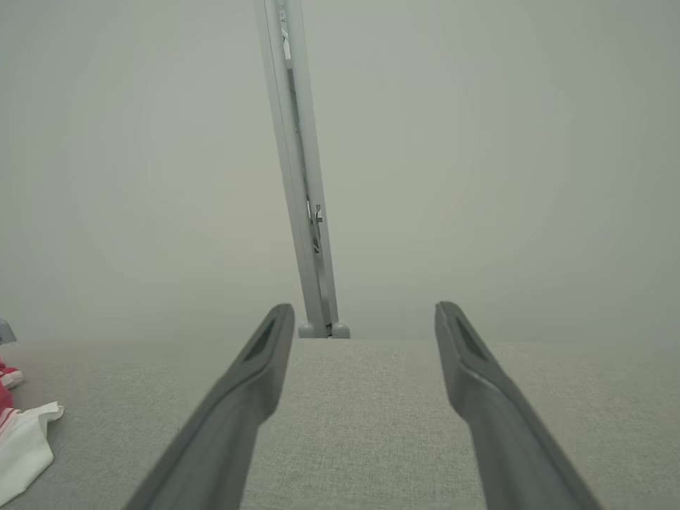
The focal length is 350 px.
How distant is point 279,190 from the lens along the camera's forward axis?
2.219 feet

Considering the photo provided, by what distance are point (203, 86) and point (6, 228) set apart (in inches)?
26.35

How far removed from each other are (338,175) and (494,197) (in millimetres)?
280

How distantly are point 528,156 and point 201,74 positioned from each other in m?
0.587

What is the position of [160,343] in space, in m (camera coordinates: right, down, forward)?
(-0.250, 0.124, 0.498)

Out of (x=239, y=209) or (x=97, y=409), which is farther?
(x=239, y=209)

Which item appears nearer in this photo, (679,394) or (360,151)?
(679,394)

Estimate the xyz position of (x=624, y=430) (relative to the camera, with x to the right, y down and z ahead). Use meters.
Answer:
(0.230, 0.142, 0.263)

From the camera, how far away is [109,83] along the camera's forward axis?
680 millimetres

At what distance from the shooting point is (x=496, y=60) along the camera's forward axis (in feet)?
1.701

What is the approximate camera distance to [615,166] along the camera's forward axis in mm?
515

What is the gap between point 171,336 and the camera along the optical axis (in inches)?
33.92

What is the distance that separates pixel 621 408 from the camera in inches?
11.24

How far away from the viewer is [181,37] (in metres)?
0.620

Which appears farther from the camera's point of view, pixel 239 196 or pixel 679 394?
pixel 239 196

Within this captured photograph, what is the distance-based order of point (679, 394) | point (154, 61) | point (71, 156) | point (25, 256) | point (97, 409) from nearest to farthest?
point (679, 394) < point (97, 409) < point (154, 61) < point (71, 156) < point (25, 256)

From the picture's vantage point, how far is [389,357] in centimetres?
39.8

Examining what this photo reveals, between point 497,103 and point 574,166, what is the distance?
160 mm

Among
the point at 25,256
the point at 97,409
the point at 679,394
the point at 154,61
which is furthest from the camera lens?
the point at 25,256

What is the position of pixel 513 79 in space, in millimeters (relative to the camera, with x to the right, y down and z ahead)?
(269, -273, 520)

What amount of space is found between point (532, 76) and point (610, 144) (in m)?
0.161

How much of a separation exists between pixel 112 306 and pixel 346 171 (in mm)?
676

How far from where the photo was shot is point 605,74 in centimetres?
48.2
